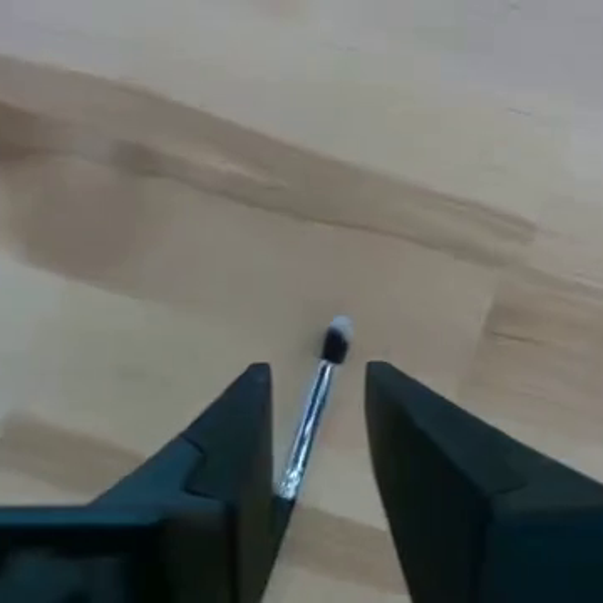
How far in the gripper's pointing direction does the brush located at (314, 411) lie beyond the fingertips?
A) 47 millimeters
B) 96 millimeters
A)
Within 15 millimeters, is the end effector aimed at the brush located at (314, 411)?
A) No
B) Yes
A)
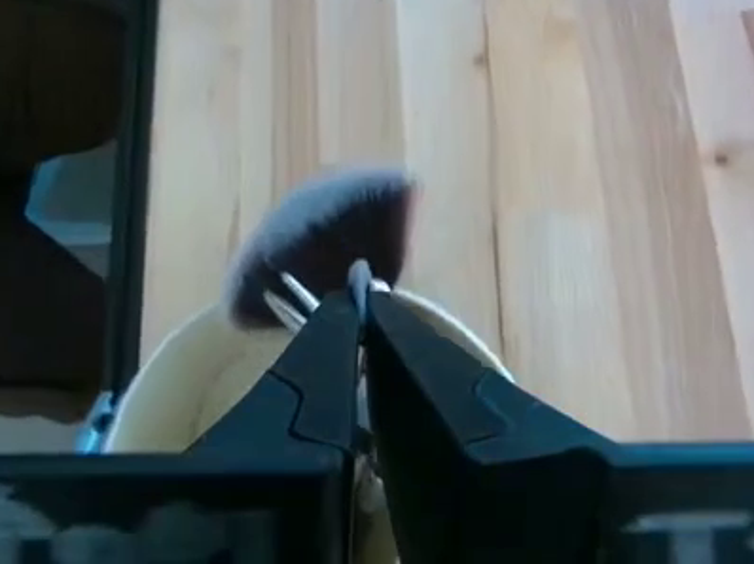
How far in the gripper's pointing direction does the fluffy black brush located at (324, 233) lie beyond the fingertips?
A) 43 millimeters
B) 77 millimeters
B)
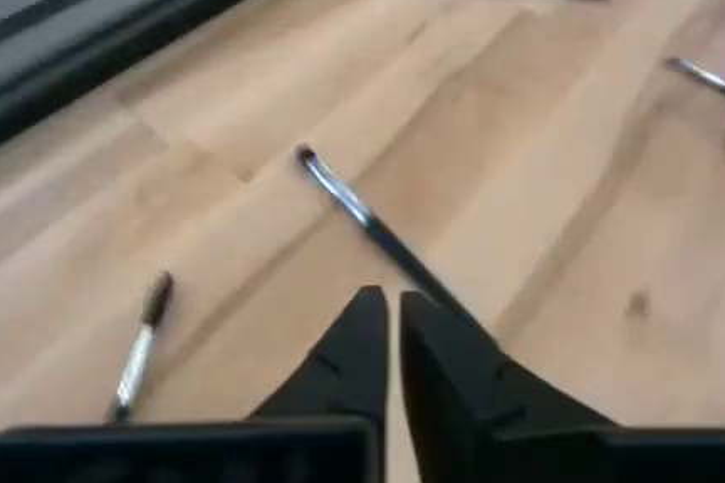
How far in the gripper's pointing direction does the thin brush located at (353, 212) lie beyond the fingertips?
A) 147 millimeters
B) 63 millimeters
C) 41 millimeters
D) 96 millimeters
A)
